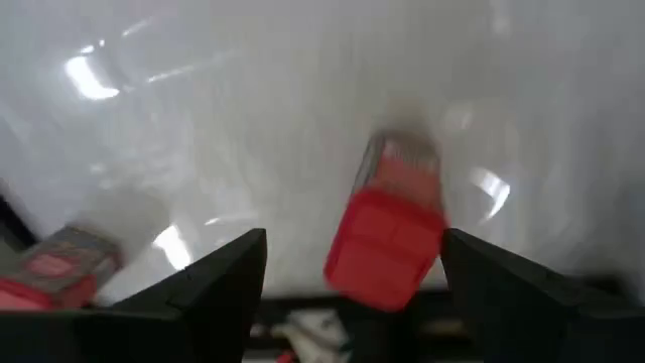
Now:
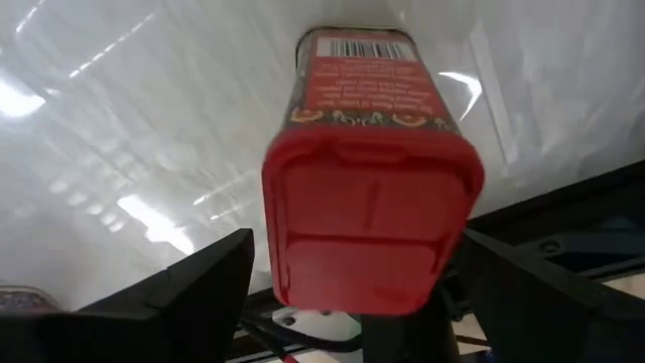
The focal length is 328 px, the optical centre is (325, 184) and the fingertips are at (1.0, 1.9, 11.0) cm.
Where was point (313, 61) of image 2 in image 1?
[382, 153]
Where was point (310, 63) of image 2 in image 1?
[381, 154]
